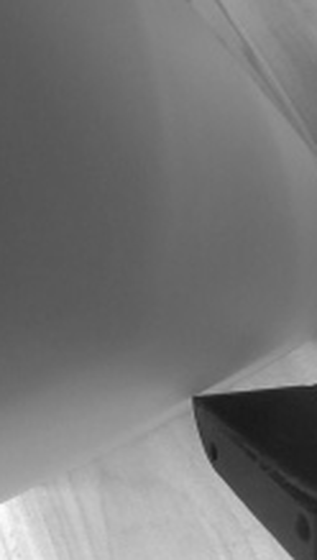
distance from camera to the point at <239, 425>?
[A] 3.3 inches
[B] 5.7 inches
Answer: A
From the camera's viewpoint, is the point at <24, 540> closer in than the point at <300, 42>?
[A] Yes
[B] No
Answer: B
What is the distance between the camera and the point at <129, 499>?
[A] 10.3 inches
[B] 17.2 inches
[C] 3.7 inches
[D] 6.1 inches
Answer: D
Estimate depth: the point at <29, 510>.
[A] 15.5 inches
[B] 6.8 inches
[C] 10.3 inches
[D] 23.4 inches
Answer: B
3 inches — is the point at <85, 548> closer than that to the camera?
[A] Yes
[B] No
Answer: B
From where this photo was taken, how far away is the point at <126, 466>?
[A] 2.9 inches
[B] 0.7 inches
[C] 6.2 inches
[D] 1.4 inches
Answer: C
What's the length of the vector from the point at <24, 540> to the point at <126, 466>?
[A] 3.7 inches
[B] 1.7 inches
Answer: B
